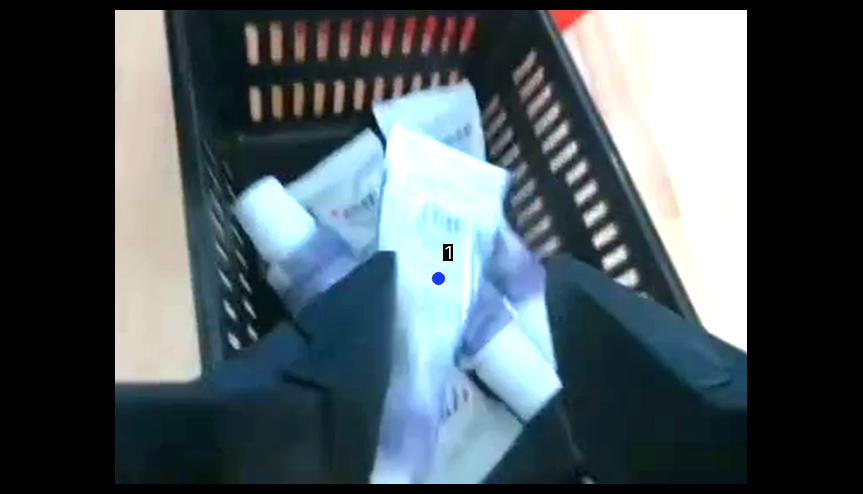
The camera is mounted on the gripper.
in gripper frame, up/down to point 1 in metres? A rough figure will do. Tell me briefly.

Relative to where the jaws point in the wrist view, point 1 is 0.02 m down.

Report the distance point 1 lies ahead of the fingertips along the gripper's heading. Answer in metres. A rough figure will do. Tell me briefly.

Depth-wise, along the approach, point 1 lies in front of the fingers by 0.03 m.

